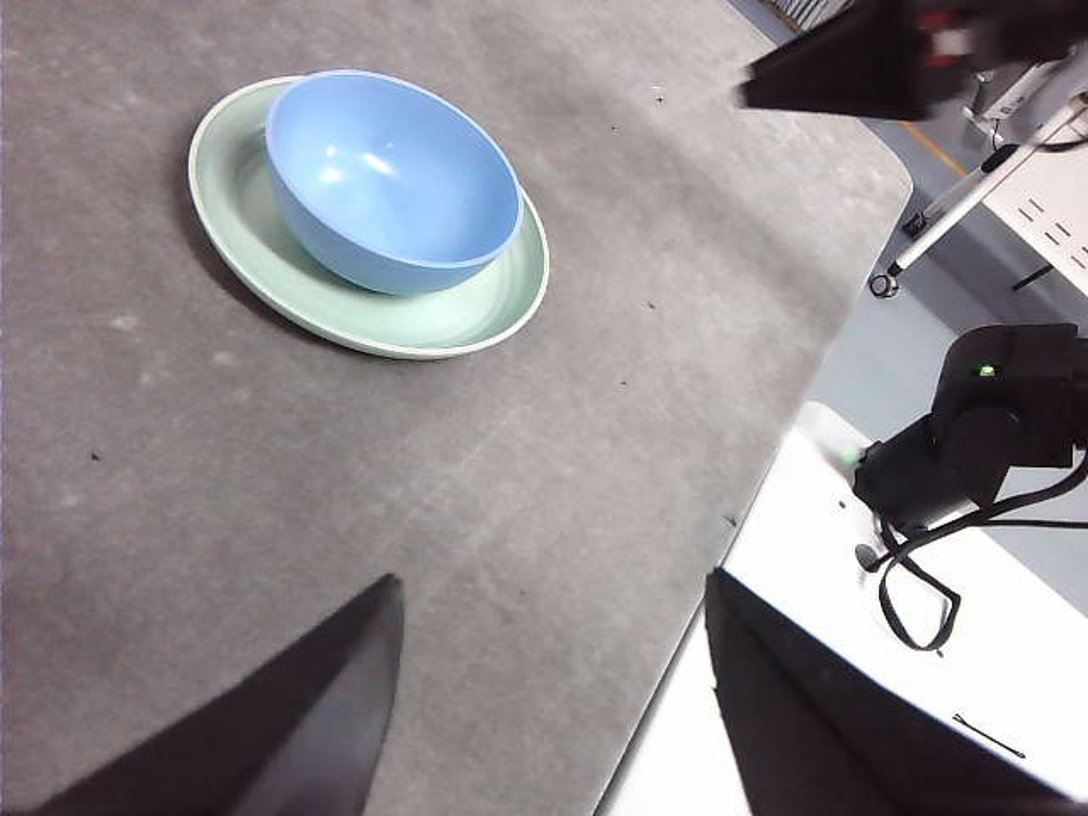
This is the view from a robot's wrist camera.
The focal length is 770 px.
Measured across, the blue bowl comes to 13 centimetres.
